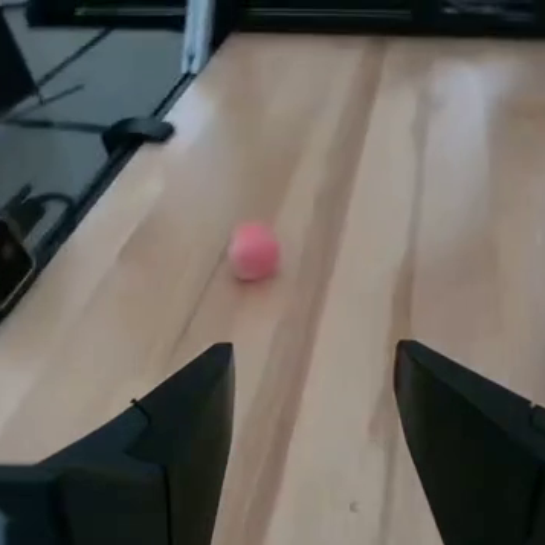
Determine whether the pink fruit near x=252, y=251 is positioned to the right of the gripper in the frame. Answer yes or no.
No.
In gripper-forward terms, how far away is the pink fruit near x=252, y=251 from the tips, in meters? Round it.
Roughly 0.18m.
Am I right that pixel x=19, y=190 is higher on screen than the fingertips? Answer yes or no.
Yes.
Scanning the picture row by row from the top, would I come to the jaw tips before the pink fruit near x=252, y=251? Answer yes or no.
No.
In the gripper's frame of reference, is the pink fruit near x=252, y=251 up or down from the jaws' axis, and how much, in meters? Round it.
0.03m down.
